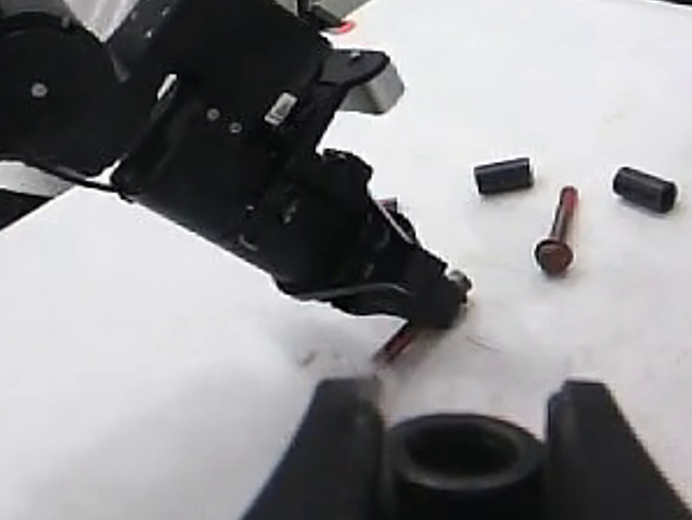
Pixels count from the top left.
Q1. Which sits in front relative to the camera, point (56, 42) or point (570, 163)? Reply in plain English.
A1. That's point (56, 42).

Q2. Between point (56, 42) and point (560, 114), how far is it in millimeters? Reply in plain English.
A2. Roughly 374 mm in a straight line.

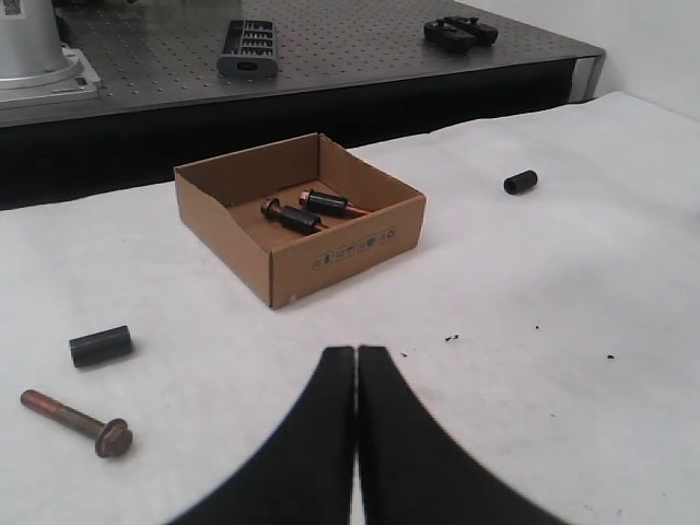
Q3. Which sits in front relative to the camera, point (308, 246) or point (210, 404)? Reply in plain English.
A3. That's point (210, 404).

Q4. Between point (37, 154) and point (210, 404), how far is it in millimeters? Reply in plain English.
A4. Roughly 325 mm in a straight line.

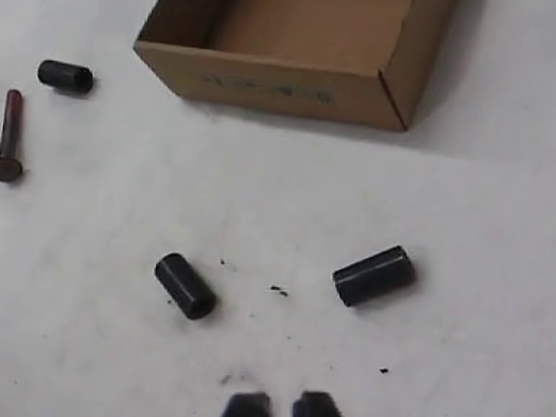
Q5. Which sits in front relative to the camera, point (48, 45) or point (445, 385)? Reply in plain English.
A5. That's point (445, 385).

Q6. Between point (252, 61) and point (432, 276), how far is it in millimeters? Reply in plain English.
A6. Roughly 129 mm in a straight line.

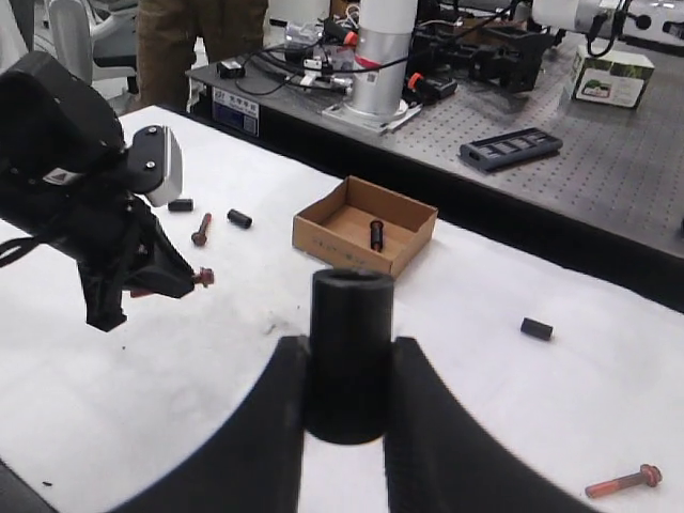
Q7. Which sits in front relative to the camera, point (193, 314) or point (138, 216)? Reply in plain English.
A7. That's point (138, 216).

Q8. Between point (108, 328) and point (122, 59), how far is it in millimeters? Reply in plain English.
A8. Roughly 1882 mm in a straight line.

